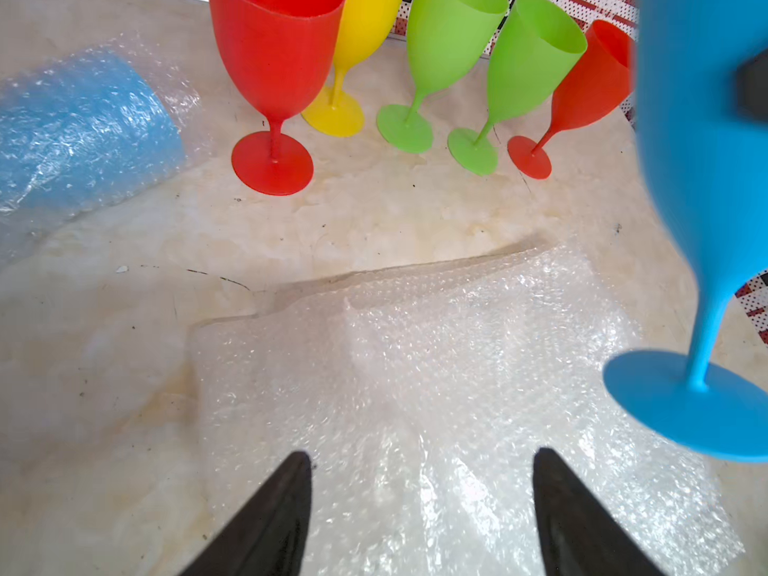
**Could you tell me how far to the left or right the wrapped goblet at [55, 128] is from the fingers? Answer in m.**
It comes to 0.220 m left.

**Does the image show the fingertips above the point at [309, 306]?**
No.

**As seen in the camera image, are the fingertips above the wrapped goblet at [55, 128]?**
No.

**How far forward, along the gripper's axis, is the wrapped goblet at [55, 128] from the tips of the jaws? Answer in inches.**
6.5 in more.

